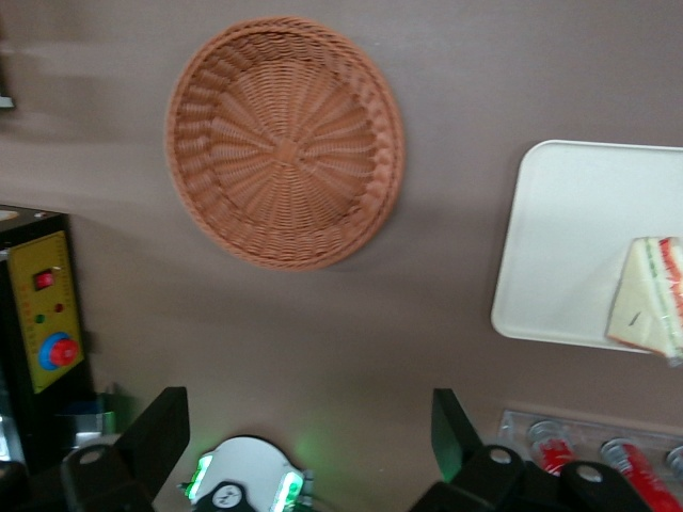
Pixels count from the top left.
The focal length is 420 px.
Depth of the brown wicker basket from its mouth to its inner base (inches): 1.8
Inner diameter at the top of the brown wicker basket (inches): 10.8
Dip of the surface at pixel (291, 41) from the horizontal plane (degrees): 63
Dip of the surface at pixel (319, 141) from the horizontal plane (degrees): 1
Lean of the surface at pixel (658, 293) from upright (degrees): 23
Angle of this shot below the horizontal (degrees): 69
